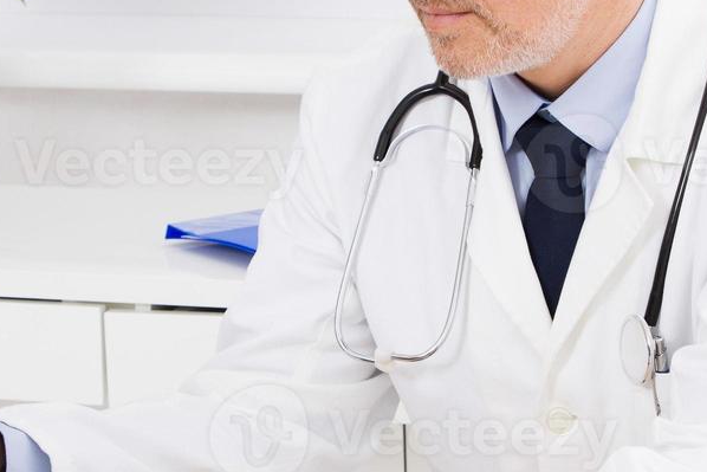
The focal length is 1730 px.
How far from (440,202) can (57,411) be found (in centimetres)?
37

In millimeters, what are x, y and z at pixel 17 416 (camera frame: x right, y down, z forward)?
(-222, 119, 1142)

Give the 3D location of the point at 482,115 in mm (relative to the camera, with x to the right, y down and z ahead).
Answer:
(104, -97, 1384)

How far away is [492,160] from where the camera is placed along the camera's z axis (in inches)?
53.8

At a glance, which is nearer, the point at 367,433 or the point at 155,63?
the point at 367,433

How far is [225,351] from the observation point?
1.39 metres

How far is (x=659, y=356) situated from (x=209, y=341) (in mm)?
723

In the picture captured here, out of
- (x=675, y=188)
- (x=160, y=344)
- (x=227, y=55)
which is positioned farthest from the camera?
(x=227, y=55)

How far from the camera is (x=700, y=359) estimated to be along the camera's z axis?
112cm

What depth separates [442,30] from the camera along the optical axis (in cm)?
130

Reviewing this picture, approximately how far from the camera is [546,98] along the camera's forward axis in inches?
55.5

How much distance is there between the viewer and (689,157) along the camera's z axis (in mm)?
1277

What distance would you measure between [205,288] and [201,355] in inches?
3.0

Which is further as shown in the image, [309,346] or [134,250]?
[134,250]

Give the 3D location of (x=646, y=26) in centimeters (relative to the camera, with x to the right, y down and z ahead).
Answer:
(23, -17, 139)

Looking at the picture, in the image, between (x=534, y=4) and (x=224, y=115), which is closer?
(x=534, y=4)

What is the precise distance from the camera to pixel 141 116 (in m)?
2.40

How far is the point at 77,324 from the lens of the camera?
74.0 inches

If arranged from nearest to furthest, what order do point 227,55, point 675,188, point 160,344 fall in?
point 675,188, point 160,344, point 227,55

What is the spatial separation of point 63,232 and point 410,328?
0.79 metres

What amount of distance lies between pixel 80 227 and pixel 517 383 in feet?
2.87

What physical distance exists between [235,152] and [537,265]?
1077 millimetres

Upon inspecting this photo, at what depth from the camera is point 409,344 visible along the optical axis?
1371mm
